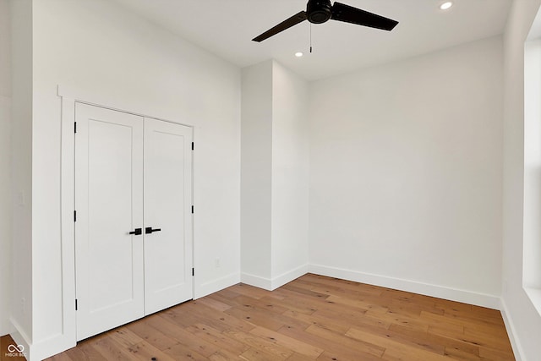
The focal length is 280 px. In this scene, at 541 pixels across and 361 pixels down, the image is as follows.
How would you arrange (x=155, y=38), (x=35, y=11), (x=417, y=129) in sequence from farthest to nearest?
1. (x=417, y=129)
2. (x=155, y=38)
3. (x=35, y=11)

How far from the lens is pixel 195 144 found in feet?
11.9

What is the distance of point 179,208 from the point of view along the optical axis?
3420 mm

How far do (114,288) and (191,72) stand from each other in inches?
104

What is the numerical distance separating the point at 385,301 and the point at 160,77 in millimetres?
3816

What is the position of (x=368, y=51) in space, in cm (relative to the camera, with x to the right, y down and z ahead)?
(129, -170, 373)

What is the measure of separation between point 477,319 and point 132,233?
376cm

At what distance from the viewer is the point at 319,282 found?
422 centimetres

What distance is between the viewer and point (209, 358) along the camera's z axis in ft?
7.70

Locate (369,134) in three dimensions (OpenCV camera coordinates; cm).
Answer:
(147, -68, 419)

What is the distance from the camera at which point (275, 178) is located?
158 inches

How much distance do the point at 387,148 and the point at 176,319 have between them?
11.4 feet

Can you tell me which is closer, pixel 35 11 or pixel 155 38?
pixel 35 11

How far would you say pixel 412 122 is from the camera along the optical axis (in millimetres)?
3852

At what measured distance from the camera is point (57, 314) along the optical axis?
2.41 meters

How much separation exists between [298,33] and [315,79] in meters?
1.45

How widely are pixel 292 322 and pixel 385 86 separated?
3.37m

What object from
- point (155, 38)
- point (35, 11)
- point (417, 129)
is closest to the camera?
point (35, 11)

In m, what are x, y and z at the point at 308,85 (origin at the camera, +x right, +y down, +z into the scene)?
(0.64, -1.60, 4.77)

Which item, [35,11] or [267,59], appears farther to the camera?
[267,59]

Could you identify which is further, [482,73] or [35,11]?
[482,73]

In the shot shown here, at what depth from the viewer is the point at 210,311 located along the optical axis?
3.23 meters

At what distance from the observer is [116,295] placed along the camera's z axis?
2812 mm
